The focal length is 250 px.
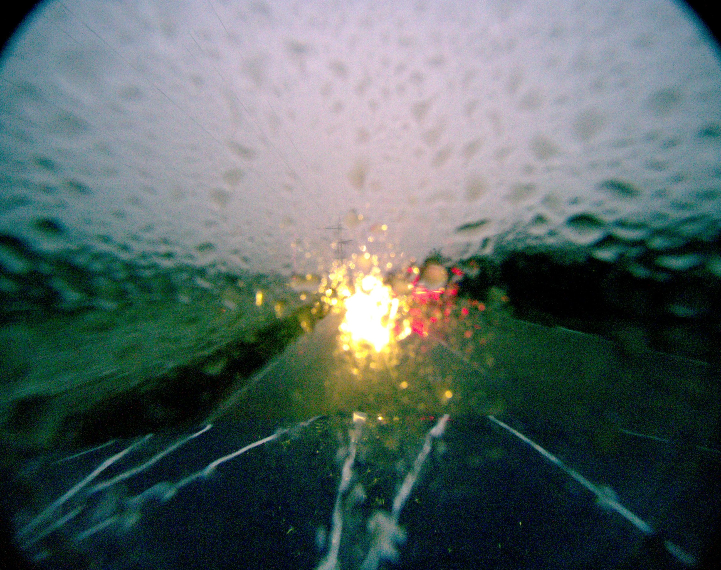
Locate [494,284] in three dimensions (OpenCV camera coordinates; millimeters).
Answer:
(11288, -328, 21525)

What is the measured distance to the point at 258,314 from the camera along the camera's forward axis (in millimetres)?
39936

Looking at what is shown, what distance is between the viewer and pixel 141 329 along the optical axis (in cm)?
2882

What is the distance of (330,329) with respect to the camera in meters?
9.45

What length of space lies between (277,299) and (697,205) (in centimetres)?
8026

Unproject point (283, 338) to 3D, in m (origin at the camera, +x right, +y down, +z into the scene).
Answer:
(-2.61, 1.68, 8.37)

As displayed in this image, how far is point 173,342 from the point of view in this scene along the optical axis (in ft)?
70.8

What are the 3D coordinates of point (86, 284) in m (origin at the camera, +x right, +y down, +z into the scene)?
(-54.07, -0.75, 49.71)

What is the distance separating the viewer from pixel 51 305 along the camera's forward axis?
47.6 meters

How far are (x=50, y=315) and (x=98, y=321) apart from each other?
16.5 meters

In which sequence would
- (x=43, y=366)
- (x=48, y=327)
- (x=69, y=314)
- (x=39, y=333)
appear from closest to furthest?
(x=43, y=366) < (x=39, y=333) < (x=48, y=327) < (x=69, y=314)

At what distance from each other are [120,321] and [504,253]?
4818 centimetres

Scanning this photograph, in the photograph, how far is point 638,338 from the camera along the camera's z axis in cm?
669

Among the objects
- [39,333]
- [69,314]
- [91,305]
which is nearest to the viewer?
[39,333]

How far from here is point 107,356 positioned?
17460mm

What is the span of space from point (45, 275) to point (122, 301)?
21.7m

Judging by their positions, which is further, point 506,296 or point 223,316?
point 223,316

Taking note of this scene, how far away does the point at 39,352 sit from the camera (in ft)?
61.8

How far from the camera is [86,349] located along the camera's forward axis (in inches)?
768

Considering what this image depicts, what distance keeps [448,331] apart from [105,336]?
32.9m

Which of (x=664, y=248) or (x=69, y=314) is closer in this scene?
(x=664, y=248)

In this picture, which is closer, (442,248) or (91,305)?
(442,248)

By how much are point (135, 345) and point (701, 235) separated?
1399 inches
